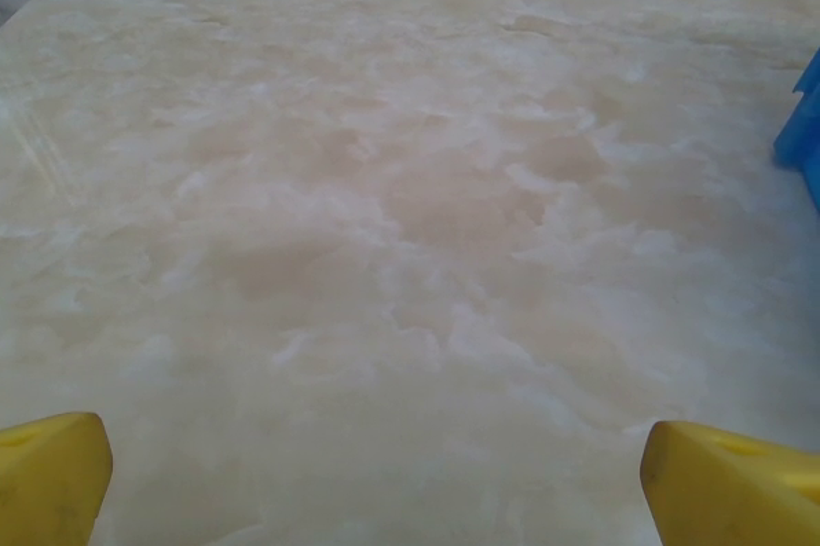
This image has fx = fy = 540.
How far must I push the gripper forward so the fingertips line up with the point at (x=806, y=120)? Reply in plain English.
171 millimetres ahead.
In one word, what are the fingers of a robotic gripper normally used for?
Grasping
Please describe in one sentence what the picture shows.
The picture shows a mottled beige and white surface with two yellow gripper fingers at the lower corners and part of a blue object at the right edge.
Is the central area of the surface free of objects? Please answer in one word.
Yes
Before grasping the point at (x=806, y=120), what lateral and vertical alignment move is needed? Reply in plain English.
192 millimetres right and 19 millimetres up.
